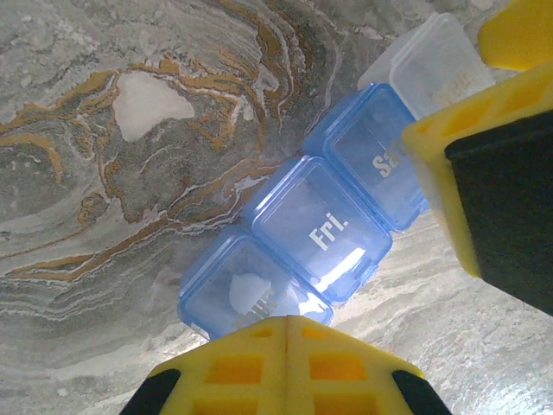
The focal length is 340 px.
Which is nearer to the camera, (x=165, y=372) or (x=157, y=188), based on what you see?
(x=165, y=372)

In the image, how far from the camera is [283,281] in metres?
0.097

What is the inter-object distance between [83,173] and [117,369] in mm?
61

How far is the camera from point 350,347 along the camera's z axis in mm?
72

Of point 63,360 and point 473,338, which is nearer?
point 63,360

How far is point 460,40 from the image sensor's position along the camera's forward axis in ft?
0.331

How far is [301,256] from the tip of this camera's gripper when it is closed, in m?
0.022

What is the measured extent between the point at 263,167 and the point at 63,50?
63 millimetres

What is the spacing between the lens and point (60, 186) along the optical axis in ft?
0.306

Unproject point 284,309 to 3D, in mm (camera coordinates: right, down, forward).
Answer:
(1, 29, 98)

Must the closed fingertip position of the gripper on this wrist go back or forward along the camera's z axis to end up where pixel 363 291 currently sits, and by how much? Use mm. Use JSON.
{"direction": "forward", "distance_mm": 36}

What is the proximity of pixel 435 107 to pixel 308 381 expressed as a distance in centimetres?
8.4

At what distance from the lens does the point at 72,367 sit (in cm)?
10.1

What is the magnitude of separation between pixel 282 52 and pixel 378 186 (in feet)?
0.170

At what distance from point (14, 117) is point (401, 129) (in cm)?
10.5

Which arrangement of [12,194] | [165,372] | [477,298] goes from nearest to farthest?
[165,372]
[12,194]
[477,298]

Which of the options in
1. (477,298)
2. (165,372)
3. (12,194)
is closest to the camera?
(165,372)

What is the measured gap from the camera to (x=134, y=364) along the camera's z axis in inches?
4.20

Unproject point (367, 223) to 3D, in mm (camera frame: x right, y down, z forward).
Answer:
(25, 4, 99)

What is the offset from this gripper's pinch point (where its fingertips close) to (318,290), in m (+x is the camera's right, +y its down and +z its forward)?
(0.010, -0.011, 0.007)

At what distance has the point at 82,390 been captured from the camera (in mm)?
103

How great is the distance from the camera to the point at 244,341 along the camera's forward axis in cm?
7.5

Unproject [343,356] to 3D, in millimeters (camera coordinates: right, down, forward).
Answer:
(13, 31, 70)

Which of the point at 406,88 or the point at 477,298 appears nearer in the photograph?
the point at 406,88

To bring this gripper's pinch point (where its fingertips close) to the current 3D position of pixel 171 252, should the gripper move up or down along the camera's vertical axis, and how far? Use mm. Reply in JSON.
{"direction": "up", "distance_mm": 21}

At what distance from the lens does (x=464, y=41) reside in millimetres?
101
